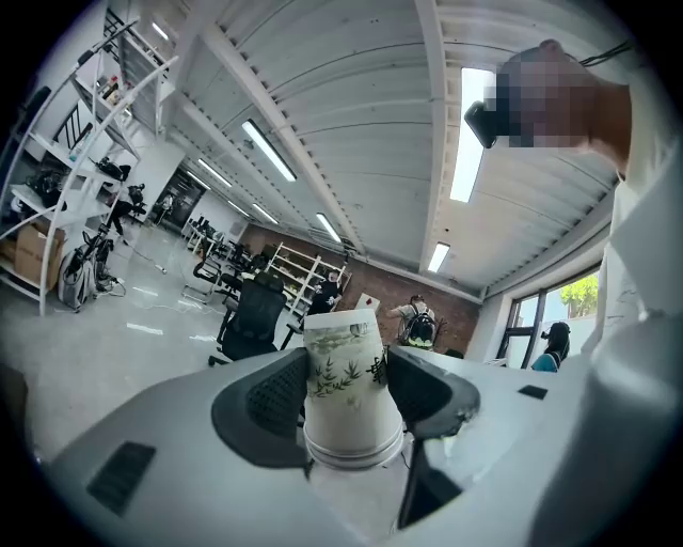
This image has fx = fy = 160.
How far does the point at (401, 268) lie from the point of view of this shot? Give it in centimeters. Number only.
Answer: 463.6
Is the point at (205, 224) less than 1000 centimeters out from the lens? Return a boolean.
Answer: true
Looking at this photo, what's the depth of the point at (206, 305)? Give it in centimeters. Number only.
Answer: 219.9
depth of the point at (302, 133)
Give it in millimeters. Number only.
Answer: 1884
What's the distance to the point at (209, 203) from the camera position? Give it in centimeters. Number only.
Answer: 476.7
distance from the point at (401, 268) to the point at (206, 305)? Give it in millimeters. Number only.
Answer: 4753
